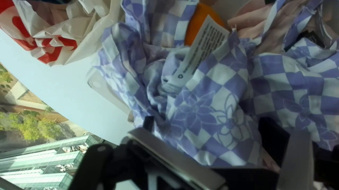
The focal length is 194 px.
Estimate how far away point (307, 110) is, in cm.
14.0
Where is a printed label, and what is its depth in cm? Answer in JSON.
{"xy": [199, 50], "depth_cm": 13.0}
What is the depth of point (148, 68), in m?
0.156
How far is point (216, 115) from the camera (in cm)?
12.5
